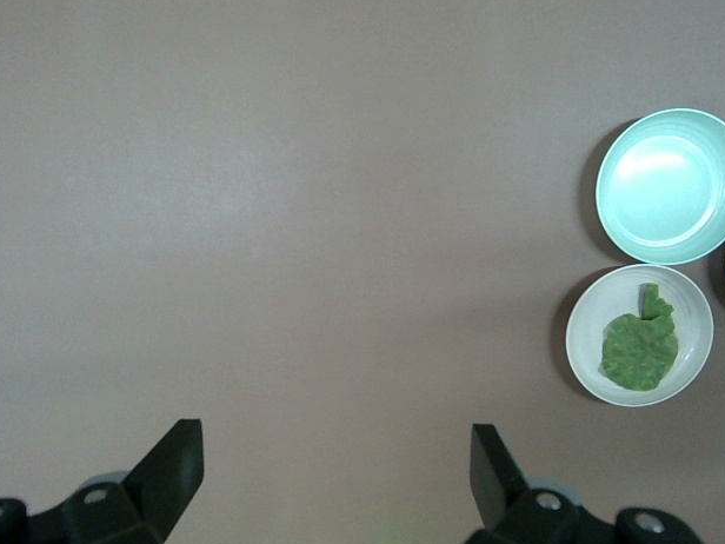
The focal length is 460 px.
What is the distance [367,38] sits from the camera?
580 mm

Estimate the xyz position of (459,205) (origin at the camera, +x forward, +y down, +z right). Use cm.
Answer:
(60.9, -8.9, 13.0)

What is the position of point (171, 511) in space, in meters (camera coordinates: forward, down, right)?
(0.130, 0.069, -0.055)

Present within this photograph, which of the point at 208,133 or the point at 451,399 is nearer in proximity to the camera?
the point at 208,133

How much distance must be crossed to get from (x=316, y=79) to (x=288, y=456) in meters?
0.52

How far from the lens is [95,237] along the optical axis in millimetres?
619

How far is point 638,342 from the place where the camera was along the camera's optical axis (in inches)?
24.37

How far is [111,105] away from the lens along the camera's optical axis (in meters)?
0.59

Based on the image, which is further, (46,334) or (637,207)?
(46,334)

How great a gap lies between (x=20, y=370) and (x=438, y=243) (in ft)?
2.02

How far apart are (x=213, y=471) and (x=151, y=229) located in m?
0.36

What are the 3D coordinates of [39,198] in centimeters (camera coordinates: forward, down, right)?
(61.2, -9.9, -43.5)

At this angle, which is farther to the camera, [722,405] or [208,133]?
[722,405]

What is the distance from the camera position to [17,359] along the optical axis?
644 millimetres

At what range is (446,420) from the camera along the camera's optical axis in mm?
651

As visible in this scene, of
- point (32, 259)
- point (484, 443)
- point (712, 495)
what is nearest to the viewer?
point (484, 443)

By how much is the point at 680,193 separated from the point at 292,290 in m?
0.54

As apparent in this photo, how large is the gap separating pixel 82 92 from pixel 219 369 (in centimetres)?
40.8

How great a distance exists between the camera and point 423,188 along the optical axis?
1.989 ft

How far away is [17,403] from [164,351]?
23.1 centimetres

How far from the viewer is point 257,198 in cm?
61.0

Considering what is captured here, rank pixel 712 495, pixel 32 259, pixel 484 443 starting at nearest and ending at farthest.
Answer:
pixel 484 443, pixel 32 259, pixel 712 495

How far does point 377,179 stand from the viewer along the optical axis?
1.984 ft
